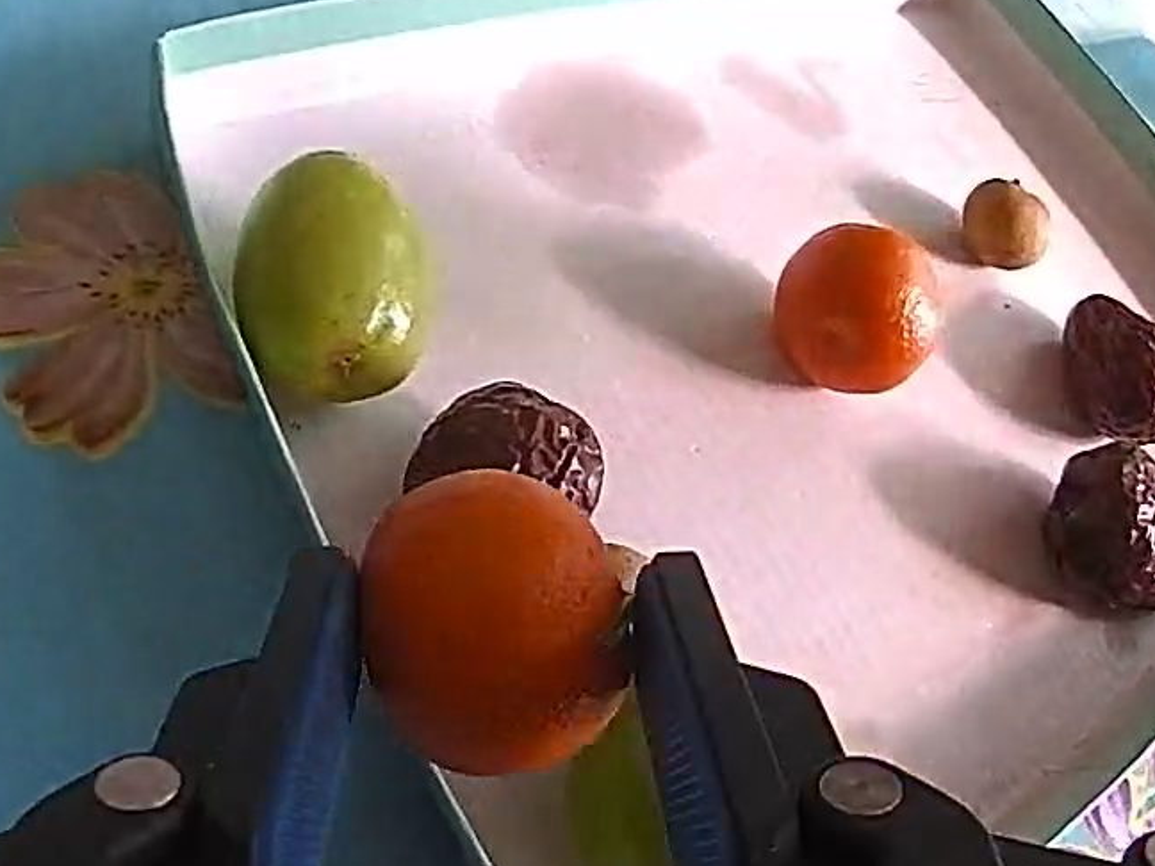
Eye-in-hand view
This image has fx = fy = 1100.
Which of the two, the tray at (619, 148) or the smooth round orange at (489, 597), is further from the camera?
the tray
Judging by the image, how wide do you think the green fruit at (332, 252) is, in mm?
37 mm
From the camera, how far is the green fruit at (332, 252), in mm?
199 mm
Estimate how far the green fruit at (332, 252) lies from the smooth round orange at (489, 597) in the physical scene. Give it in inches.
3.9 in
